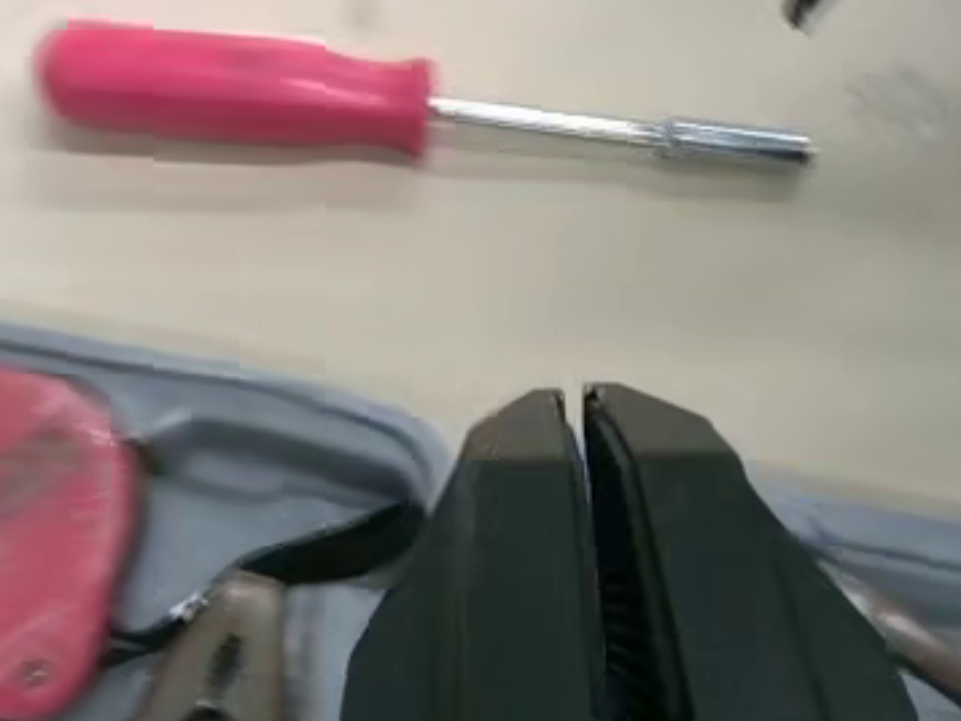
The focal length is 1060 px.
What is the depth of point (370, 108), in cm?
22.2
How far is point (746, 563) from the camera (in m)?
0.07
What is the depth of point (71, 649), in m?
0.17
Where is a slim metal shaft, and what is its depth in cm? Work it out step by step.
Position in the image: (663, 135)
Opposite edges: (441, 116), (814, 150)
Span in pixels = √((814 - 441)² + (150 - 116)²) = 375 px
Physical span ≈ 8.4 cm
Depth = focal length × physical span / span in pixels = 1060 × 8.4 / 375 = 23.7 cm
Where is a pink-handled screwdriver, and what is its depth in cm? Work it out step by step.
Position in the image: (111, 76)
Opposite edges: (40, 71), (809, 141)
Span in pixels = √((809 - 40)² + (141 - 71)²) = 772 px
Physical span ≈ 16.9 cm
Depth = focal length × physical span / span in pixels = 1060 × 16.9 / 772 = 23.2 cm
